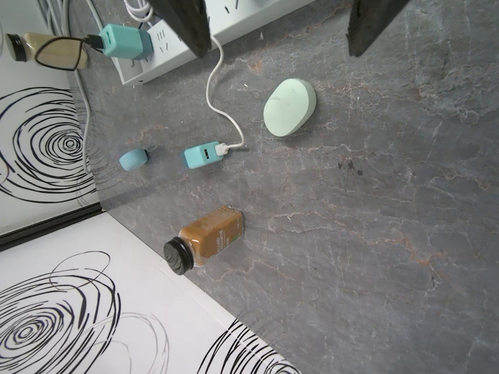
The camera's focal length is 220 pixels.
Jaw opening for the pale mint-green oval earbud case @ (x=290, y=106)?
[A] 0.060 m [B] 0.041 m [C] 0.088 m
A

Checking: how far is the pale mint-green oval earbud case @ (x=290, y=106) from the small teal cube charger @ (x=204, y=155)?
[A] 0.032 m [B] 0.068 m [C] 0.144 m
C

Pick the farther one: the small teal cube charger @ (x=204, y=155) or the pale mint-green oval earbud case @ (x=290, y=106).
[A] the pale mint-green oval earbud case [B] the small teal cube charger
B

